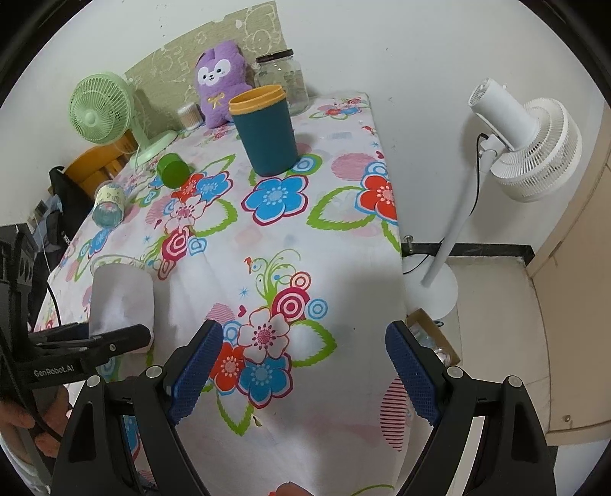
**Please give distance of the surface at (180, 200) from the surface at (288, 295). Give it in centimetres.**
23.7 cm.

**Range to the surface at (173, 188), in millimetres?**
327 mm.

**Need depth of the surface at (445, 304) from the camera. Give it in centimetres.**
81.6 cm.

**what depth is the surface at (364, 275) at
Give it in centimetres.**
17.9 cm.

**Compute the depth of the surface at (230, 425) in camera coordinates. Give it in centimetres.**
13.1 cm.

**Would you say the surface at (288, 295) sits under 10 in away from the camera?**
Yes.

